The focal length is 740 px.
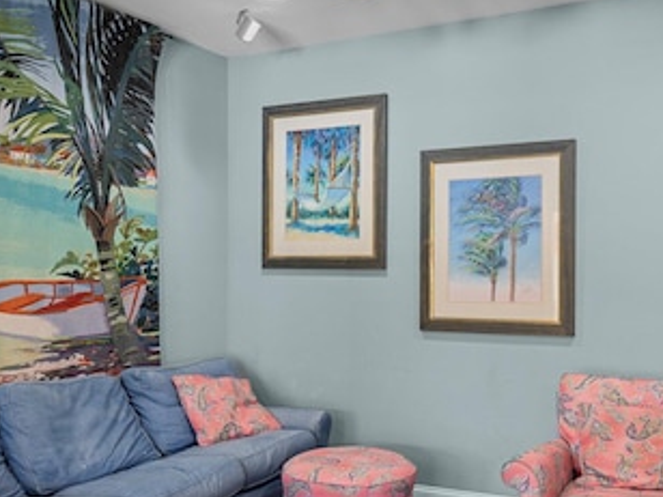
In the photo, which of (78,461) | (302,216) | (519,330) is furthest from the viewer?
(302,216)

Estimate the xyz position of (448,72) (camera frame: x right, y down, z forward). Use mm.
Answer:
(643, -953, 3986)

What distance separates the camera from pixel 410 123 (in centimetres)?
409

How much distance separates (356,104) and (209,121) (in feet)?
3.11

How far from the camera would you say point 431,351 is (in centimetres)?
399

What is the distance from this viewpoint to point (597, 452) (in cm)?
302

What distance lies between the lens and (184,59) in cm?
445

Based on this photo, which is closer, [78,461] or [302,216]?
[78,461]

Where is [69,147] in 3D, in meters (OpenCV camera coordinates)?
(-1.24, -0.48, 3.68)

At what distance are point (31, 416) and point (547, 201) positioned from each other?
2555mm

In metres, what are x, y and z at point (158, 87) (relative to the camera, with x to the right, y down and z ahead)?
(-0.96, -0.90, 4.29)

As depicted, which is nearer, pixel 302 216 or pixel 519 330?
pixel 519 330

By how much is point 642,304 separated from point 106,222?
2.70 m

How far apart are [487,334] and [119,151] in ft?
7.05

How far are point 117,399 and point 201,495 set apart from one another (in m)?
0.73

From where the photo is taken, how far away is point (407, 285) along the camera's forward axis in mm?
4062

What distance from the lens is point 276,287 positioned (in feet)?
14.8

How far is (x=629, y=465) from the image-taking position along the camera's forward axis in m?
2.94

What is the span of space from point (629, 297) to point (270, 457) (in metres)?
1.88

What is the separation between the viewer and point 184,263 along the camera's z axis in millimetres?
4378

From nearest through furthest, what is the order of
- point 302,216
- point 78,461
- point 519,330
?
point 78,461 → point 519,330 → point 302,216

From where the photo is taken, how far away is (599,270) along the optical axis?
3533 millimetres

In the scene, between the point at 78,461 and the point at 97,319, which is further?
the point at 97,319
